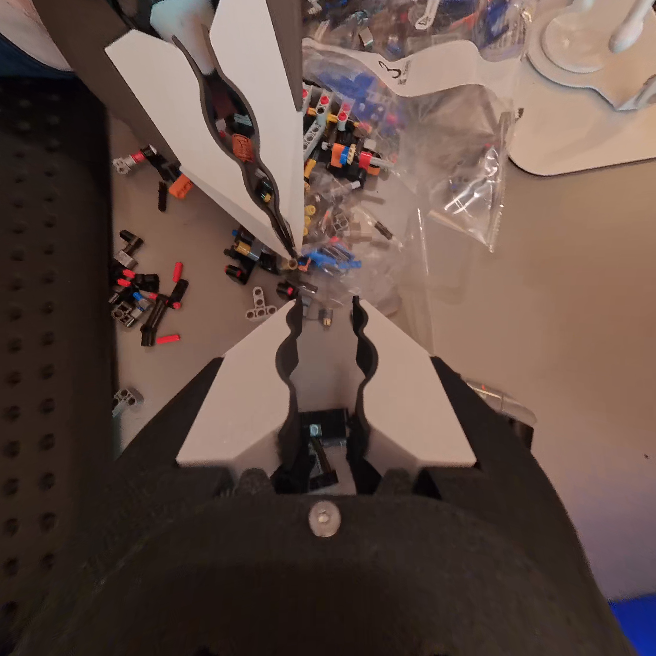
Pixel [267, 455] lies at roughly 3 inches from the camera.
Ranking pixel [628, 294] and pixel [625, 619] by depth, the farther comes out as pixel [628, 294].
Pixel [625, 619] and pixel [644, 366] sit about 6 inches from each other.
